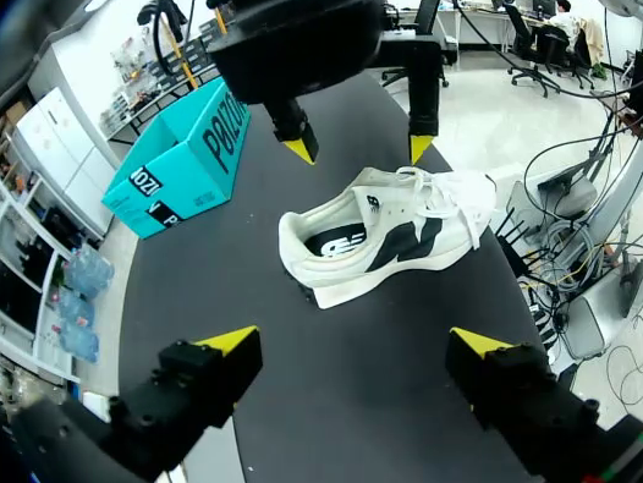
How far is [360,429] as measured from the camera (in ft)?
0.730

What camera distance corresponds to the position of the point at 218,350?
0.074 m

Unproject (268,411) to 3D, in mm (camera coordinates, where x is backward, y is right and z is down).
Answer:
(-259, -70, 204)

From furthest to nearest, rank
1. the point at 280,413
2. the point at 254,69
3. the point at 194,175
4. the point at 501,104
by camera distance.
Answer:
1. the point at 501,104
2. the point at 194,175
3. the point at 280,413
4. the point at 254,69

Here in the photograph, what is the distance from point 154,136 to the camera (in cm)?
62.1

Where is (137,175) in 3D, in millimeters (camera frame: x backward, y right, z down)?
(-385, -352, -122)

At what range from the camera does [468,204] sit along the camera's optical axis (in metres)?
0.272

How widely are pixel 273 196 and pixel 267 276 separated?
0.162m

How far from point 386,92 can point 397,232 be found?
1.686ft

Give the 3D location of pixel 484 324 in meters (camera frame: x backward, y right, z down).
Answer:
(-0.243, 0.185, 0.097)

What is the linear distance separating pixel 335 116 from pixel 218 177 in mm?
307

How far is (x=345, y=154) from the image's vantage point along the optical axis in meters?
0.468

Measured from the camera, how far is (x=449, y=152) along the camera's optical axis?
1.439 m

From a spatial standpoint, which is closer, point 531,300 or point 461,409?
point 461,409

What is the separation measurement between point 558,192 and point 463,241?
33.72 inches

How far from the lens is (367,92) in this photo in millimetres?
606

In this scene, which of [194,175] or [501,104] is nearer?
[194,175]

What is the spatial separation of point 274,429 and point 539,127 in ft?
7.822

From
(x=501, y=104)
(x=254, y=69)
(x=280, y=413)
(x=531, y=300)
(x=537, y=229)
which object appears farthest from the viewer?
(x=501, y=104)

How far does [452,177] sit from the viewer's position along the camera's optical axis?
282mm

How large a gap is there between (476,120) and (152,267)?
211.9 cm

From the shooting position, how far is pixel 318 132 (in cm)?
53.9

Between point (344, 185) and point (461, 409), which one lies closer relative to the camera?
point (461, 409)
